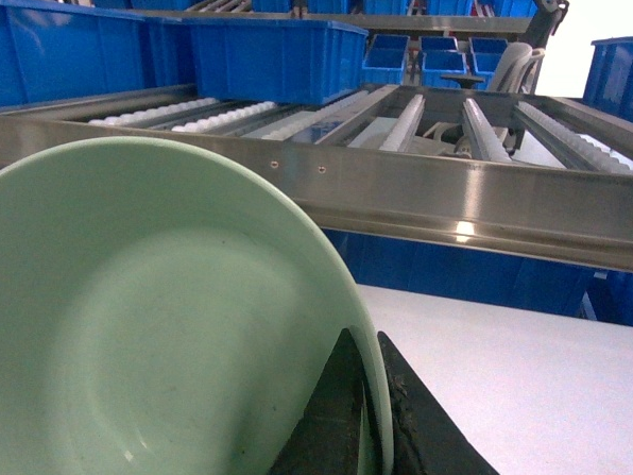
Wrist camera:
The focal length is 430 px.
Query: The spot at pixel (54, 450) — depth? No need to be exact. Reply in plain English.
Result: Maybe 12 cm.
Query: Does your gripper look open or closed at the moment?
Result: Closed, on the green object
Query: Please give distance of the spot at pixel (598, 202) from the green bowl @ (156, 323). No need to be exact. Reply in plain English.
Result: Somewhere around 46 cm.
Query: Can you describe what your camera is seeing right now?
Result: A large, pale green round object, which looks like a bowl or plate, fills the left side of the view, with dark gripper fingers next to it. Below is a plain white surface. Behind it is a metal frame with rows of rollers, and several blue containers sit farther back.
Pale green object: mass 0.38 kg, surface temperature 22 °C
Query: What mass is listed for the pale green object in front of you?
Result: 0.38 kg
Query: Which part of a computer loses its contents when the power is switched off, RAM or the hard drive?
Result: RAM
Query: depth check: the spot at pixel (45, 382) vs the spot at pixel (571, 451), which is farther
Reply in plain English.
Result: That would be the spot at pixel (571, 451).
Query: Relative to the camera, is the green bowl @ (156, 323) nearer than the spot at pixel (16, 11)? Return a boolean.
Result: True
